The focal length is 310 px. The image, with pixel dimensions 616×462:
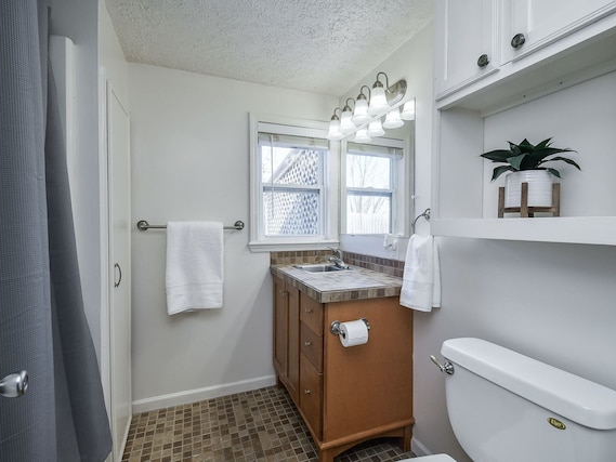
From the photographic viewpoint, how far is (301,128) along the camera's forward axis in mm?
2402

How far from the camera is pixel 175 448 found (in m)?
1.71

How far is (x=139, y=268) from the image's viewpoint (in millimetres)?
2052

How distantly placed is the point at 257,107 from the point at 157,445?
7.37 feet

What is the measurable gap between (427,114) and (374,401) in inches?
60.0

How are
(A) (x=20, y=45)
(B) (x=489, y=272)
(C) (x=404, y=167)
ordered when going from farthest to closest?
(C) (x=404, y=167) > (B) (x=489, y=272) > (A) (x=20, y=45)

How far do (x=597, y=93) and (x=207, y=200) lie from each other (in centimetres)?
205

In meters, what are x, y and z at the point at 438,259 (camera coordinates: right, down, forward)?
(0.64, 0.14, 1.49)

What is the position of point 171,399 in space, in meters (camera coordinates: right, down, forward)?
(-0.93, 1.15, 2.11)

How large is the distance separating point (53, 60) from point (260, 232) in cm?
146

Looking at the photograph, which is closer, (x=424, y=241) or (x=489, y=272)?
(x=489, y=272)

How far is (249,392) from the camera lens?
228 cm

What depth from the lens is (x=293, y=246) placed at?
7.91 feet

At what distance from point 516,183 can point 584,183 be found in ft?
0.64

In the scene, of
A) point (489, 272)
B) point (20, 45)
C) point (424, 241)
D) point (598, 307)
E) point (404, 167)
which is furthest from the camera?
point (404, 167)

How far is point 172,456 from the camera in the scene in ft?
5.40

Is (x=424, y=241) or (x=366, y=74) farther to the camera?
(x=366, y=74)

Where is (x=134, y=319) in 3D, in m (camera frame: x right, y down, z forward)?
(-1.14, 0.58, 2.05)

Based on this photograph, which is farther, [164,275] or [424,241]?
[164,275]

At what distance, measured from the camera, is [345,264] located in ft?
7.61

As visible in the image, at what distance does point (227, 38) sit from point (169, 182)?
0.97 m

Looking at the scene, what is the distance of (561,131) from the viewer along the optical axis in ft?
3.30

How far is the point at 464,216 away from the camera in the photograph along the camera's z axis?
126 cm
